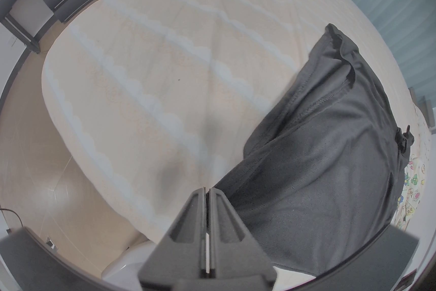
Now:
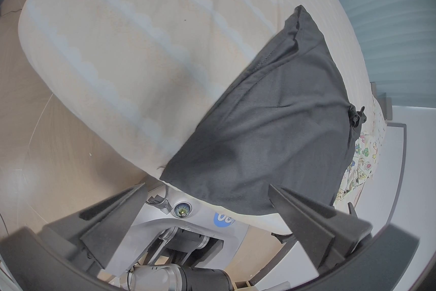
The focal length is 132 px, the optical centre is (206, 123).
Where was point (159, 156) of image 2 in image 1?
[154, 231]
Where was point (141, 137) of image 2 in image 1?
[135, 211]
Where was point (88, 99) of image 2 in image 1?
[90, 167]
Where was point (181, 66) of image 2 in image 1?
[173, 138]
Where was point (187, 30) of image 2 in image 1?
[180, 92]
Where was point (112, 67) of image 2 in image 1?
[107, 140]
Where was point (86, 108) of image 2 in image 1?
[90, 174]
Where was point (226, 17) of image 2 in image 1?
[230, 64]
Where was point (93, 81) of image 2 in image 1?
[92, 152]
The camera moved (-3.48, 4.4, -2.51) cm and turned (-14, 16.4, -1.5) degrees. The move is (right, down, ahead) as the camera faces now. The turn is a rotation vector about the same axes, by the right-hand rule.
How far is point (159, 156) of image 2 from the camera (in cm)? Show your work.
Same point in image 1: (154, 231)
Lens distortion: too large to triangulate
Depth by eye ≈ 12.9 cm
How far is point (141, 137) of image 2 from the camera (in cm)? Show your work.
Same point in image 1: (135, 211)
Lens distortion: too large to triangulate
Depth by eye ≈ 12.1 cm
